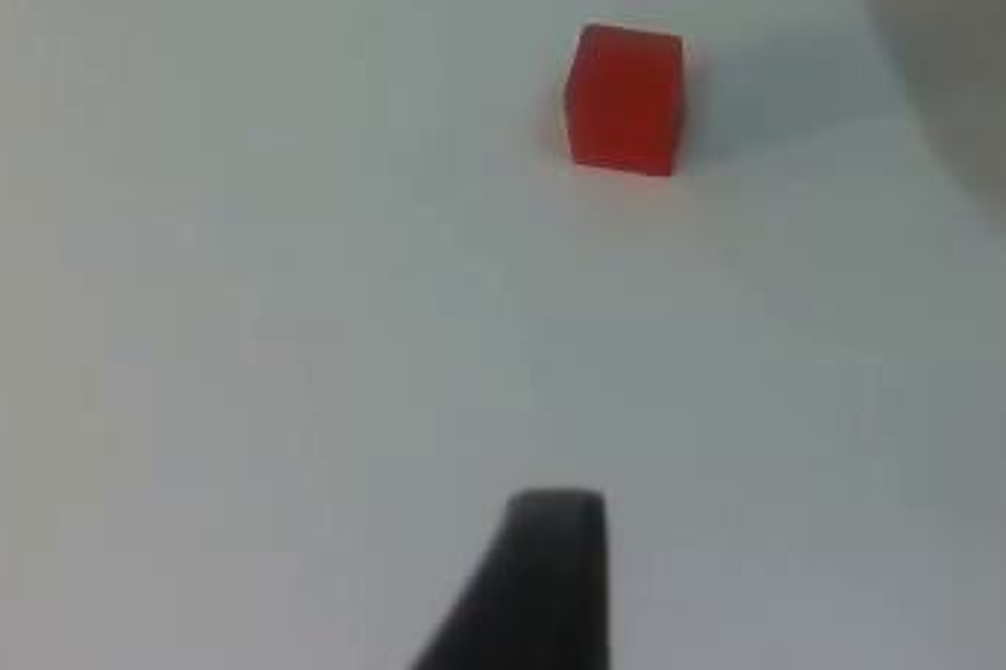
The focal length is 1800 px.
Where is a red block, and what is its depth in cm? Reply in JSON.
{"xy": [628, 74], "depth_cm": 47.9}
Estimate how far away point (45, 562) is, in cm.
42.8
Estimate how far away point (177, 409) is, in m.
0.454
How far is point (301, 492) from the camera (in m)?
0.437
